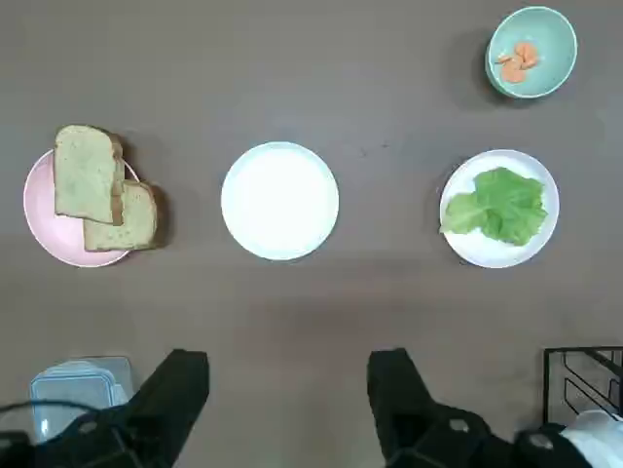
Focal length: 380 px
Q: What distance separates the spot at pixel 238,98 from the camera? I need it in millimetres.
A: 589 millimetres
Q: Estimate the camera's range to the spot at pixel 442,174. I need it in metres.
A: 0.593 metres
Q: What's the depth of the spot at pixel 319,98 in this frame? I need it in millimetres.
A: 585 millimetres
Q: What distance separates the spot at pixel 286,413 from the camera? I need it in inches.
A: 25.9 inches
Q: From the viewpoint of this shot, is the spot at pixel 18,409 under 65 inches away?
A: yes
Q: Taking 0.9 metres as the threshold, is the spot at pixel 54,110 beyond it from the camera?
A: no
